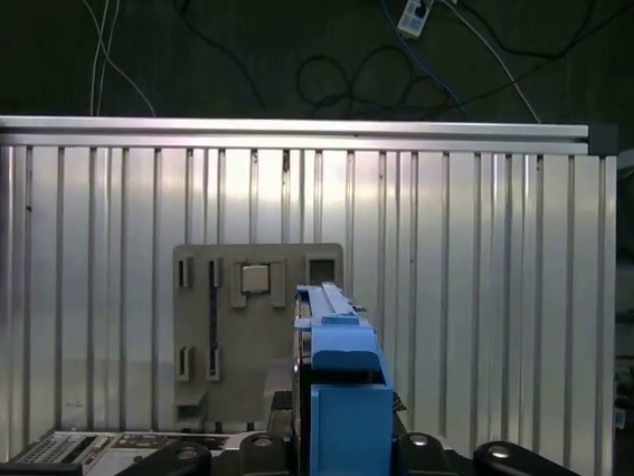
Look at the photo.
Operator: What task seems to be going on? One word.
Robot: Assembly
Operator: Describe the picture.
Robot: A blue gripper is over a ribbed metal table with a grey fixture holding a small square part, a circuit board at the lower left, and cables on the dark floor beyond.
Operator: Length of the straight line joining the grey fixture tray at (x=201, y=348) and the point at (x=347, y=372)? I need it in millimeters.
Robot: 455
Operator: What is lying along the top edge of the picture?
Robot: Loose cables on a dark floor
